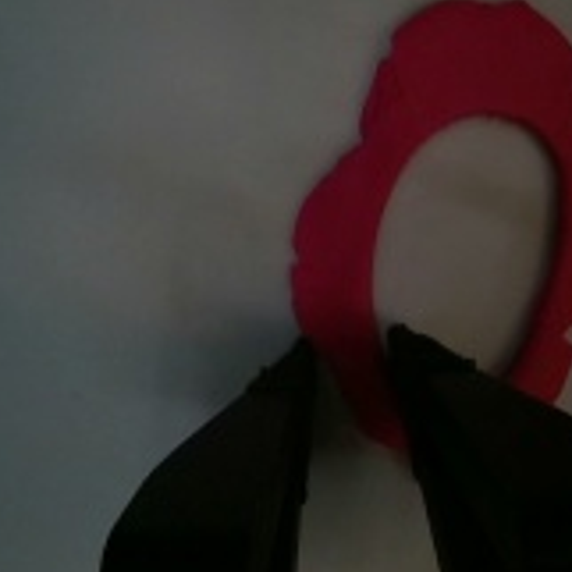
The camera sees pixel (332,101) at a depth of 122 millimetres.
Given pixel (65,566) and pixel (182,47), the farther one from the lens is pixel (65,566).
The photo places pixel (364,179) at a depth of 123 millimetres.
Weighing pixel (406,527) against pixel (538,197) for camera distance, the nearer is pixel (538,197).
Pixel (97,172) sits 126 millimetres from the camera.
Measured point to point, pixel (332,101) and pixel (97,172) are 53 millimetres apart.
